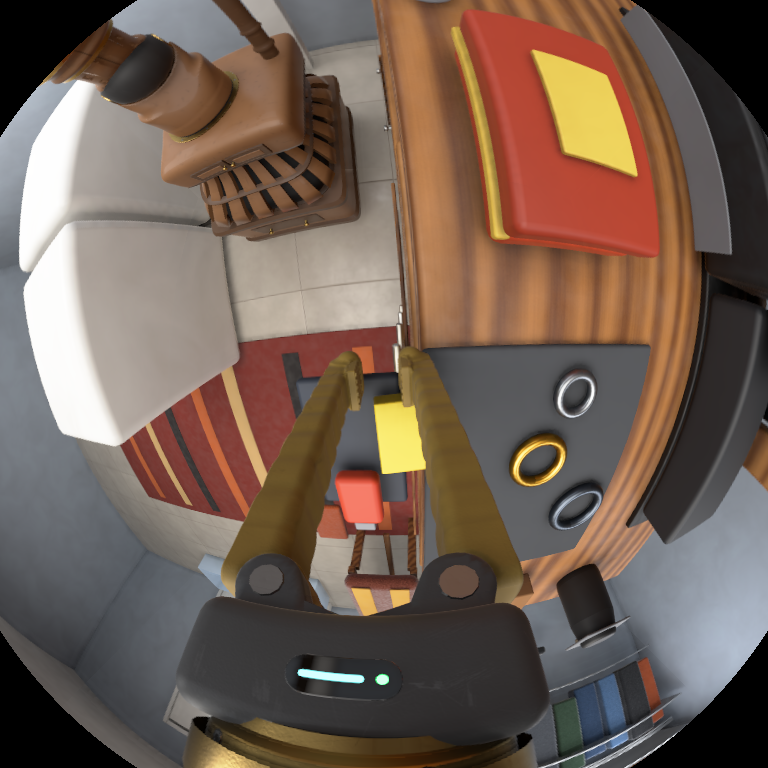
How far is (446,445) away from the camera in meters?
0.107

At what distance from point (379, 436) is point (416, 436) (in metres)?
0.033

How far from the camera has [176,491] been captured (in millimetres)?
1811

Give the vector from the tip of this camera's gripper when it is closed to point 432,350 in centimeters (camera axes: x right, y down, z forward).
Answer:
(4.5, -2.1, 0.3)

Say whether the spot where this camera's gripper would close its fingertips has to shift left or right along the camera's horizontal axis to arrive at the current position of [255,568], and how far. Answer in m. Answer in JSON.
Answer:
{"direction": "left", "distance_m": 0.030}

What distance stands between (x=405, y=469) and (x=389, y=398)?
75mm

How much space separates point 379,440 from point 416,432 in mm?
34

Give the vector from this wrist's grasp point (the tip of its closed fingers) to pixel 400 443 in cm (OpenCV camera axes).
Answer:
(1.8, 6.3, 1.2)

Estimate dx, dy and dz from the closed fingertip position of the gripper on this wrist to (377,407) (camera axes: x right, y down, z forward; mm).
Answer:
(-3, 28, -3)

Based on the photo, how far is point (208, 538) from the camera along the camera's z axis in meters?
2.085

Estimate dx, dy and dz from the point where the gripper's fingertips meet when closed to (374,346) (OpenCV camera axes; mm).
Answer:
(-39, -157, 972)

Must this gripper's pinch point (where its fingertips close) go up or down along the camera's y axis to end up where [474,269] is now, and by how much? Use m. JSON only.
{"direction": "up", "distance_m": 0.089}

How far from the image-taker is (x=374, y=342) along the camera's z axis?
1199mm

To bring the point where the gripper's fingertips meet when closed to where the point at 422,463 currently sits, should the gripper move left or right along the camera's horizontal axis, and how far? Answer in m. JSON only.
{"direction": "right", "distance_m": 0.040}

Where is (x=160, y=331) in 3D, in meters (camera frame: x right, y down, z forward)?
(-0.777, -0.182, 0.723)

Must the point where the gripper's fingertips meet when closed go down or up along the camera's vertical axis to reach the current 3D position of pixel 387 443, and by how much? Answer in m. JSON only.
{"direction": "down", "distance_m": 0.062}

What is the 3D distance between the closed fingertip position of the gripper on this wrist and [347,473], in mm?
111

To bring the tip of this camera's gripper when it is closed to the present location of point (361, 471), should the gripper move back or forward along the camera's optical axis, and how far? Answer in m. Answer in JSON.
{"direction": "forward", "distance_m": 0.038}

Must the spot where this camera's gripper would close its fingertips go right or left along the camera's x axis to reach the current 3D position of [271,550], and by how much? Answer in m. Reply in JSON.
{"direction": "left", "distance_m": 0.029}

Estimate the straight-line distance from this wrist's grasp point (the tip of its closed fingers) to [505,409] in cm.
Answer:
12.8
